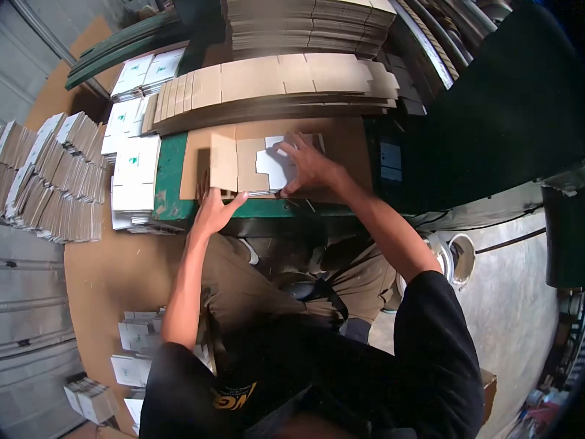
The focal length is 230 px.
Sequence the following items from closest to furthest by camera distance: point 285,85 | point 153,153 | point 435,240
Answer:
point 285,85, point 153,153, point 435,240

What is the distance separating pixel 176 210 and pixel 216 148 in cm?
19.9

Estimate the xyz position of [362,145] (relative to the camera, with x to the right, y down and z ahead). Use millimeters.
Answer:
(198, -205, 581)

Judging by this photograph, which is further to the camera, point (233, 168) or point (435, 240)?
point (435, 240)

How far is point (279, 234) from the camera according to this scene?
1.141 metres

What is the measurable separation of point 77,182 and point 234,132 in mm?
1132

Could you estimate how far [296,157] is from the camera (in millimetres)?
476

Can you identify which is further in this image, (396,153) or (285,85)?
(396,153)

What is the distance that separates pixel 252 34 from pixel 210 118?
0.920 feet

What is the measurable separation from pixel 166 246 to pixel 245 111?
0.914 metres

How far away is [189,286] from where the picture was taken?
397 millimetres

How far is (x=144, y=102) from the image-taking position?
621 millimetres

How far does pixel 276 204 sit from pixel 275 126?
0.219 meters

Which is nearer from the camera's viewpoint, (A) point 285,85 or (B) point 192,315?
(B) point 192,315

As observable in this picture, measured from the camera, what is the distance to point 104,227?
103.7 centimetres

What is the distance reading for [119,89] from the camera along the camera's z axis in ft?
1.901

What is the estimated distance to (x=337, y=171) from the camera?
0.433 metres

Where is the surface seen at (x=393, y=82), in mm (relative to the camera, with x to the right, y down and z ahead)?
(302, -391, 514)

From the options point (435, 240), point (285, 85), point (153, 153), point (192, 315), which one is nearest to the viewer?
point (192, 315)

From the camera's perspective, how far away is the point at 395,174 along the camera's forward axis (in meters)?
0.568

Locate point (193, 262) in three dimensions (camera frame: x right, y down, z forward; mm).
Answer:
(-197, 87, 413)

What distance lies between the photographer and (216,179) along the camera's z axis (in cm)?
46.3

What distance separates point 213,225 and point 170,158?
27.8 cm
